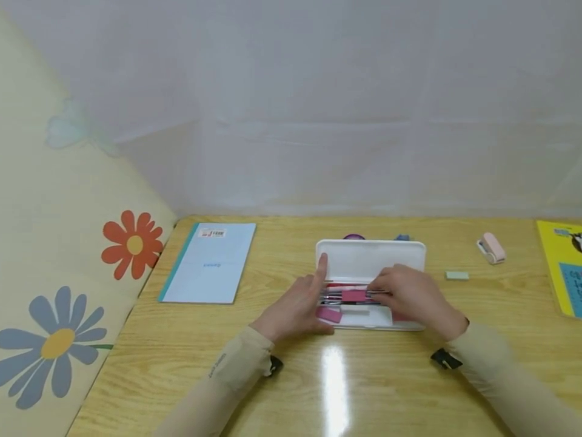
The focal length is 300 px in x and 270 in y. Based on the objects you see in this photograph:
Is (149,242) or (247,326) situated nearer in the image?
(247,326)

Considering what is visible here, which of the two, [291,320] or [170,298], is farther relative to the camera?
[170,298]

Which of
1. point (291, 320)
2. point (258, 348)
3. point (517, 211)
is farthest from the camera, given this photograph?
point (517, 211)

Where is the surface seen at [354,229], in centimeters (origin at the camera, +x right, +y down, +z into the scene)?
(14.4, 2.7, 66.2)

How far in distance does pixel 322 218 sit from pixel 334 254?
0.160 metres

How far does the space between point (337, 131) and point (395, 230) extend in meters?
0.277

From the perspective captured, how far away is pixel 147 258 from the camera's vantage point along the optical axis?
0.650 metres

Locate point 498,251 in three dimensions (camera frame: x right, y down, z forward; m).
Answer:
(0.412, 0.072, 0.535)

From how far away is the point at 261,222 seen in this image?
703 millimetres

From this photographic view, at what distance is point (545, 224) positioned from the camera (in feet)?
1.898

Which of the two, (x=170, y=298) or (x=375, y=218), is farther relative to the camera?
(x=375, y=218)

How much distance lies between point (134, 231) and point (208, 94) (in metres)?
0.321

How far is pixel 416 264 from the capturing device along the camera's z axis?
0.520 metres

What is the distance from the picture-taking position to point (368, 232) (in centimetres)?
65.0

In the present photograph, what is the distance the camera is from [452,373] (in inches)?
17.36

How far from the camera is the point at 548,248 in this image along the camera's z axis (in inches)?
21.22

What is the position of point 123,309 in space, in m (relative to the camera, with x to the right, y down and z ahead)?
(-0.301, 0.183, 0.592)

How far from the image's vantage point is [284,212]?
27.51 inches

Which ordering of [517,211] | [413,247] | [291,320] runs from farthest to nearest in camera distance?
[517,211]
[413,247]
[291,320]

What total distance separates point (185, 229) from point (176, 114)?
0.975 ft

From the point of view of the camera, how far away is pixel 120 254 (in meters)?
0.584

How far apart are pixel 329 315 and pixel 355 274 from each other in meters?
0.094

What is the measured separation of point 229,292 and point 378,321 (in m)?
0.285
